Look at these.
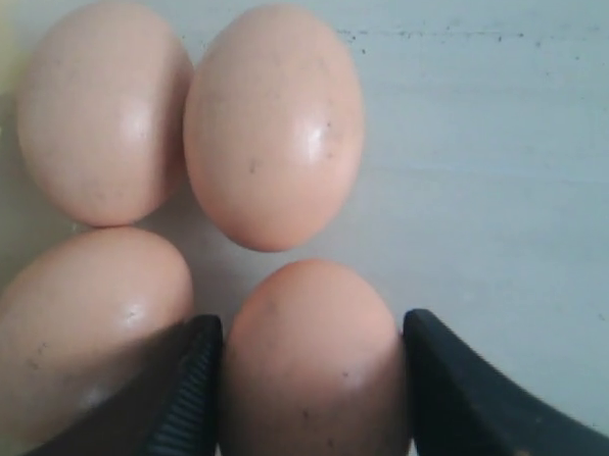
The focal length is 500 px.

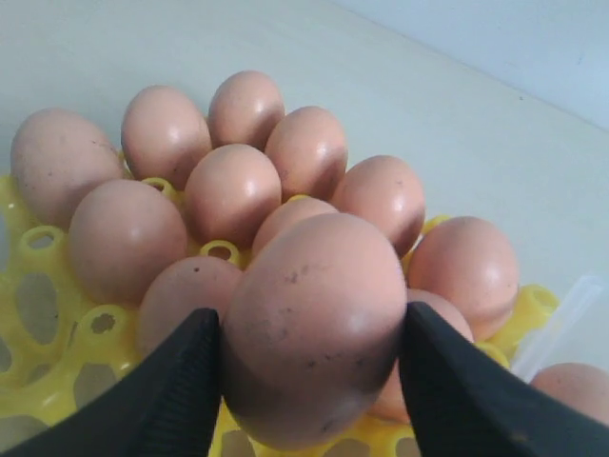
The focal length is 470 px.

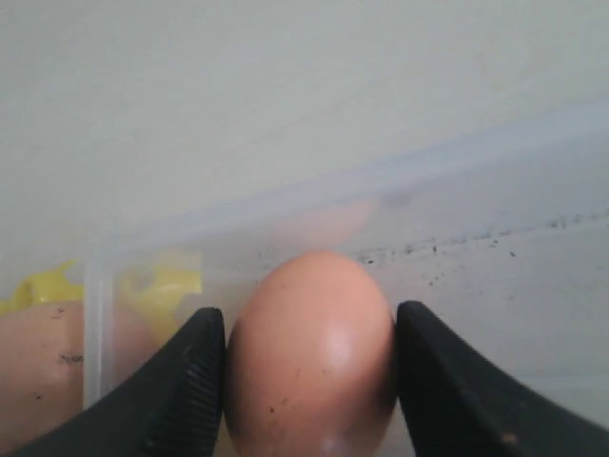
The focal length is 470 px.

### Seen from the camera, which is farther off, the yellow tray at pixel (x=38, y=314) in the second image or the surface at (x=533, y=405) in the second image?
the yellow tray at pixel (x=38, y=314) in the second image

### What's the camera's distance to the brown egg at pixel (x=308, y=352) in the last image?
approximately 9.6 cm

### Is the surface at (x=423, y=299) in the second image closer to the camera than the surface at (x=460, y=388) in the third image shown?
nope

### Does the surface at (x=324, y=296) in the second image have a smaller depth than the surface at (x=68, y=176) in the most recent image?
yep

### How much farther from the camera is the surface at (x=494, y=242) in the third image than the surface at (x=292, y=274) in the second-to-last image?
2.3 cm

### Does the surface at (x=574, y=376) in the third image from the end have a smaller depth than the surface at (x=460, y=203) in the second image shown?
yep

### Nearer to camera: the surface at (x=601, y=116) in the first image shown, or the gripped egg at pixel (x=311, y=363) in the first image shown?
the gripped egg at pixel (x=311, y=363) in the first image shown

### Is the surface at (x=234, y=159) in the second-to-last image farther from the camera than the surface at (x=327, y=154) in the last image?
yep

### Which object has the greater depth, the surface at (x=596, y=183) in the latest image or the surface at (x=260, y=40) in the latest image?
the surface at (x=260, y=40) in the latest image

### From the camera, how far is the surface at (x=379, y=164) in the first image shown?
approximately 14.2 cm

